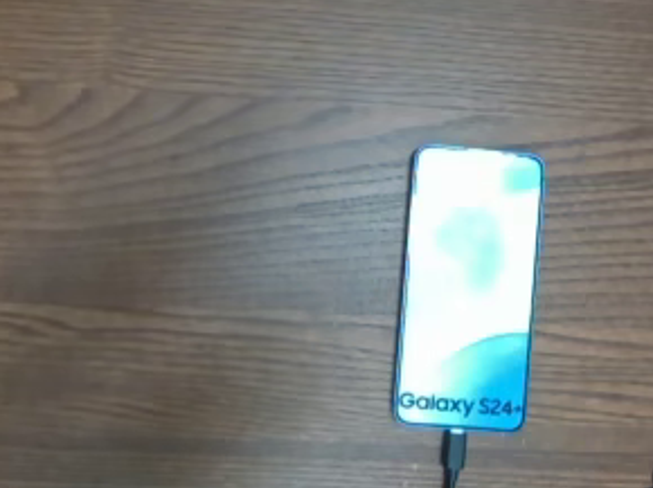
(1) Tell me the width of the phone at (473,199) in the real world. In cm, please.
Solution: Around 7.5 cm across.
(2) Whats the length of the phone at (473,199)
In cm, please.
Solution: Maybe 15.8 cm.
